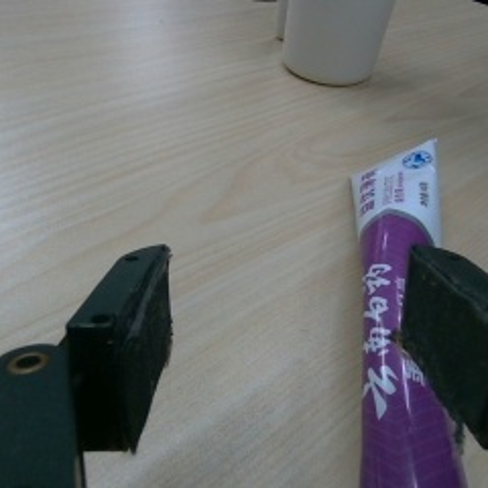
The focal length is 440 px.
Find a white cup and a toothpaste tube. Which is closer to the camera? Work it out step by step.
White cup: at (334, 27), depth ≈ 28.9 cm
Toothpaste tube: at (411, 458), depth ≈ 10.4 cm
Depths: 10.4 < 28.9
Closer to the camera: toothpaste tube
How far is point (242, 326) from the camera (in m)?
0.161
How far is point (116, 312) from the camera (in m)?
0.070
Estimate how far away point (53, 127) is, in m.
0.243
